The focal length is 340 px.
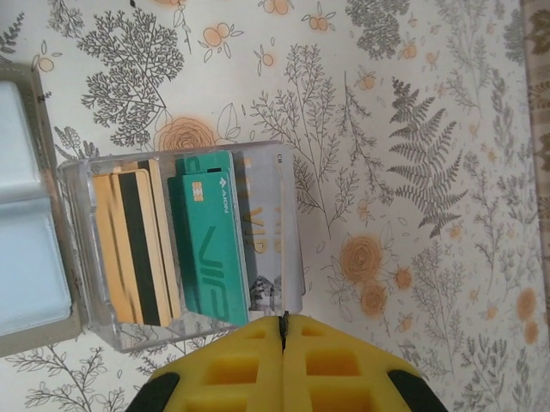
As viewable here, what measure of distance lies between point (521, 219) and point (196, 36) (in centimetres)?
40.1

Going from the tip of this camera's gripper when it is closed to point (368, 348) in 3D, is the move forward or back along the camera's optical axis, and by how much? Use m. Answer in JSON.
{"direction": "back", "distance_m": 0.022}

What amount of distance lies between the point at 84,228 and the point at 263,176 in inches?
4.16

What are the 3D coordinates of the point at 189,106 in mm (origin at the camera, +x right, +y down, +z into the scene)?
(-59, -66, 225)

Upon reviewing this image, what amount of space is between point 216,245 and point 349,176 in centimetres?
14.4

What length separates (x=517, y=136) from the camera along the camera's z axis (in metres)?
0.378

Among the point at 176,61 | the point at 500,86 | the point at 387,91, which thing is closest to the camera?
the point at 176,61

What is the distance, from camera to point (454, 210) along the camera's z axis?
341 millimetres

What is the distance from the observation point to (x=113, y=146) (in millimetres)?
207

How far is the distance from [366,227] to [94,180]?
213 mm

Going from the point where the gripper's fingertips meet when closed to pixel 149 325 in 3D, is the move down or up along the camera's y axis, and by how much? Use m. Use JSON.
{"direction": "down", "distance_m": 0.034}

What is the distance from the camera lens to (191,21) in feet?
0.728

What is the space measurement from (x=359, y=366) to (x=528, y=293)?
0.456 m

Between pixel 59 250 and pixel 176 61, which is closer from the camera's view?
pixel 59 250

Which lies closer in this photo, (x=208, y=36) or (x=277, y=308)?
(x=277, y=308)

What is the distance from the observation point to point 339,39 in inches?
10.67

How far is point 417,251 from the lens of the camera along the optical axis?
322mm

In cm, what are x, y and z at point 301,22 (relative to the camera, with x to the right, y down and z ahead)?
(1.8, -14.1, 25.6)

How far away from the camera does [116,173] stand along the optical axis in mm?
178

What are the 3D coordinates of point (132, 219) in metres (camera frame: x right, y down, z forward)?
(-0.077, 0.007, 0.178)

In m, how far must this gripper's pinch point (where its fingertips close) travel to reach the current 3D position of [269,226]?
0.098

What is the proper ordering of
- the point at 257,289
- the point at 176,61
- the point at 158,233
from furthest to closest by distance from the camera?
1. the point at 176,61
2. the point at 257,289
3. the point at 158,233

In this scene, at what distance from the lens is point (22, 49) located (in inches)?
7.29

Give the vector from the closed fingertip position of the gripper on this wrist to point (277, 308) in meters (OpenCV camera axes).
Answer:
(-0.001, 0.024, 0.101)

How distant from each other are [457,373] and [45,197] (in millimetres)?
413

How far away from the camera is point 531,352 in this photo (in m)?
0.417

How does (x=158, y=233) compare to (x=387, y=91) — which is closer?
(x=158, y=233)
